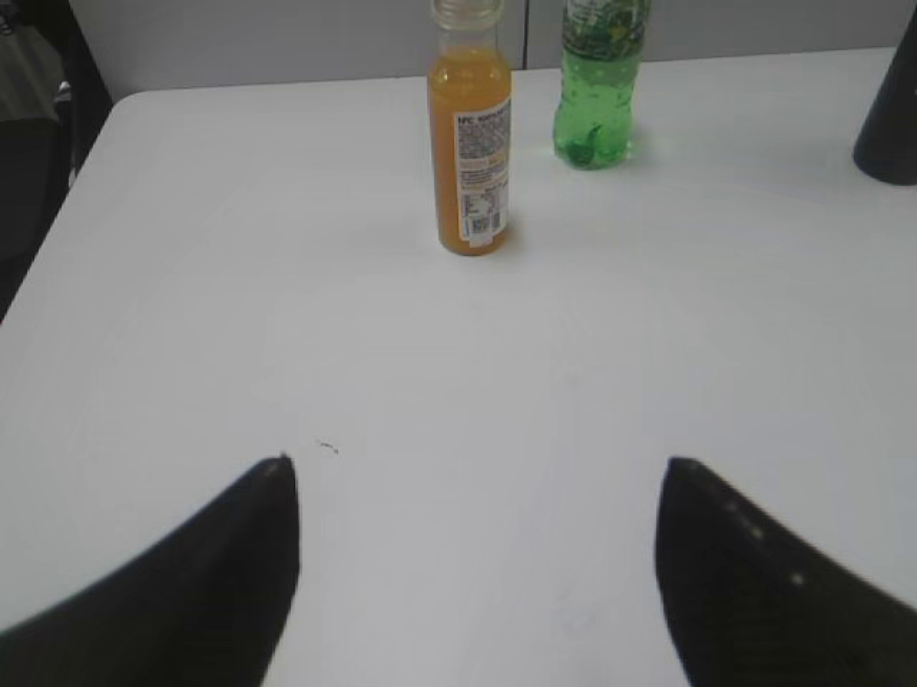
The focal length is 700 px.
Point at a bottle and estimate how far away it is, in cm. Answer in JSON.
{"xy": [469, 82], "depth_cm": 41.1}
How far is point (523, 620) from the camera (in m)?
0.334
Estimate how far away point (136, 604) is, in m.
0.076
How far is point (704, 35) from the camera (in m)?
0.671
